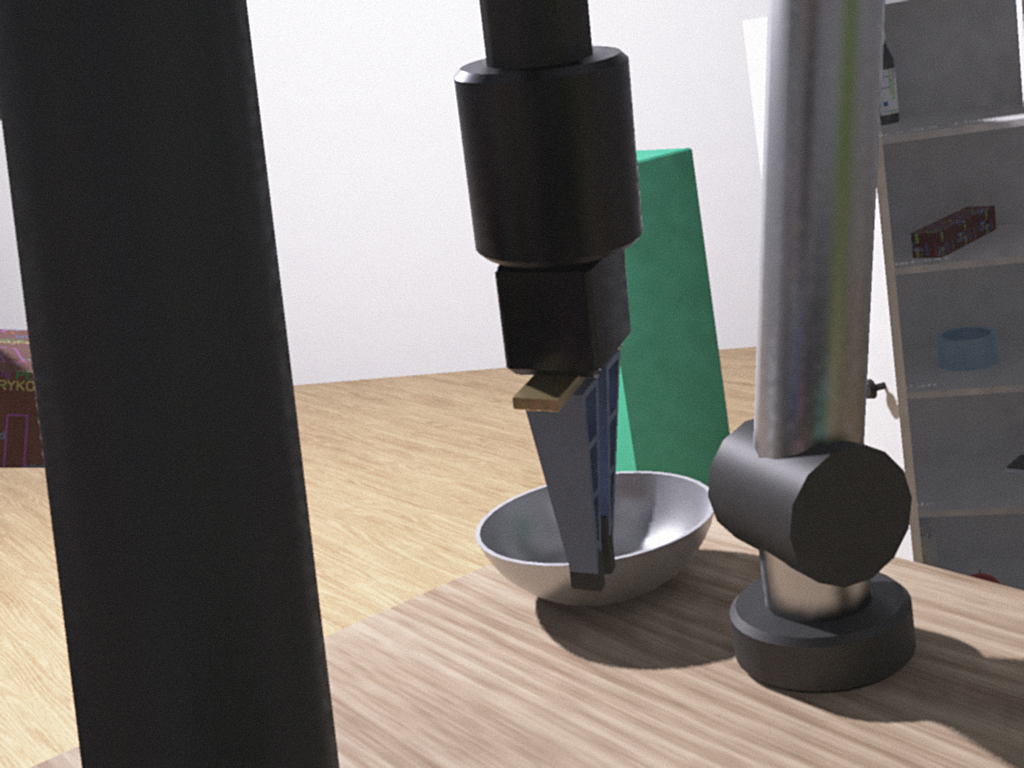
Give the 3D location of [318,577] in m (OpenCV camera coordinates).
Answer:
(-0.409, 0.409, 2.750)

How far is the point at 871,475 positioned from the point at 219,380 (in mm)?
563

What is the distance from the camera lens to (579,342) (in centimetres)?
54.1

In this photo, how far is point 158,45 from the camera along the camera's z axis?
21.0 cm

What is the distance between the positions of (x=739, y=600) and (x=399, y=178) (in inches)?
137.84

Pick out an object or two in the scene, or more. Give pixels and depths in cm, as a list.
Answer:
- bowl [637, 528]: 98.0 cm

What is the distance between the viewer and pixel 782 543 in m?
0.716

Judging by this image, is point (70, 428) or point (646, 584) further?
point (646, 584)

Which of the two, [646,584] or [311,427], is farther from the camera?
[311,427]

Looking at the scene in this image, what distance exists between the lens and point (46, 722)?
230.5 centimetres

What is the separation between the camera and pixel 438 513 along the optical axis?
3.006m

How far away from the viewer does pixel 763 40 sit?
72.52 inches

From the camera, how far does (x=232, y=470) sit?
0.213 metres

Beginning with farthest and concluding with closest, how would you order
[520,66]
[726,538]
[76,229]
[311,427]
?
1. [311,427]
2. [726,538]
3. [520,66]
4. [76,229]

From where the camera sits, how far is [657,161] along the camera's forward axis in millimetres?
2465

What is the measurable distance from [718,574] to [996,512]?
4.062ft

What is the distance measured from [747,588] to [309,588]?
611 millimetres

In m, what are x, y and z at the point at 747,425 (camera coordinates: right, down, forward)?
(0.141, 0.025, 0.779)
